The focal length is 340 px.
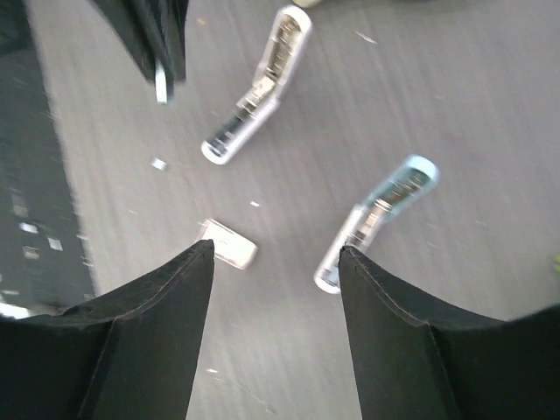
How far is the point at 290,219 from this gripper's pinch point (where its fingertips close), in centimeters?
23.7

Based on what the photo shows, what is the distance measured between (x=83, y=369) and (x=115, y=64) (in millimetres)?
421

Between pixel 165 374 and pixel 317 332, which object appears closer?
pixel 165 374

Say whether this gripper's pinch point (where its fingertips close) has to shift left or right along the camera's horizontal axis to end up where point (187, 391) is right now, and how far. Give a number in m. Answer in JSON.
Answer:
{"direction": "left", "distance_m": 0.028}

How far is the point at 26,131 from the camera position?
38.1cm

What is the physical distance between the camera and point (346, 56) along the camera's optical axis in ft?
1.331

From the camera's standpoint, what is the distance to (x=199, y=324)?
0.126m

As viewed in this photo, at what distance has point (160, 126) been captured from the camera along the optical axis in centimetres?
38.9

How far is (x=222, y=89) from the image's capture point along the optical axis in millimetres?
396

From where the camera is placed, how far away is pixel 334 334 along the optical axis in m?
0.376

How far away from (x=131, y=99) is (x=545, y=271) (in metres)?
0.517

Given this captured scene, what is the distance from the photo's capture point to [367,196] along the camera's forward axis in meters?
0.391

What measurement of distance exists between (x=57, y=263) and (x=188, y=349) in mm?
336

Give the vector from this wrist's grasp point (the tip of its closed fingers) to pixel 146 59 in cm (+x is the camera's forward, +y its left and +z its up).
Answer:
(2.1, 6.5, 9.3)

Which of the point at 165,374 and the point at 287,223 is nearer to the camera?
the point at 165,374

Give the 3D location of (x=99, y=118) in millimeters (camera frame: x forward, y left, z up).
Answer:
(387, 207, 104)

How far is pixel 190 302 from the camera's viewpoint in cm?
11.3

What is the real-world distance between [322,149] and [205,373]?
0.279m

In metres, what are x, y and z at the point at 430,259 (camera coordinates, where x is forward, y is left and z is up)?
(0.388, -0.170, -0.057)

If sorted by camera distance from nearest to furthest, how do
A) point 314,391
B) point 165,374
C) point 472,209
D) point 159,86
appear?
point 165,374 < point 159,86 < point 314,391 < point 472,209

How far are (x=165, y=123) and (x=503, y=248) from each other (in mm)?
415

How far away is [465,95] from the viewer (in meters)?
0.408

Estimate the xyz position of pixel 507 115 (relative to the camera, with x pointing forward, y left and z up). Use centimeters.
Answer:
(40.8, -27.3, 11.3)

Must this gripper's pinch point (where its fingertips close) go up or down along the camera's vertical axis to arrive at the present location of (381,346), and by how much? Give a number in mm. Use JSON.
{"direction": "down", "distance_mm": 17}

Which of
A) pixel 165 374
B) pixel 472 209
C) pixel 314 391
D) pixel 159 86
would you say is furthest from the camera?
pixel 472 209

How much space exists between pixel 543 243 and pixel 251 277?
34.2cm
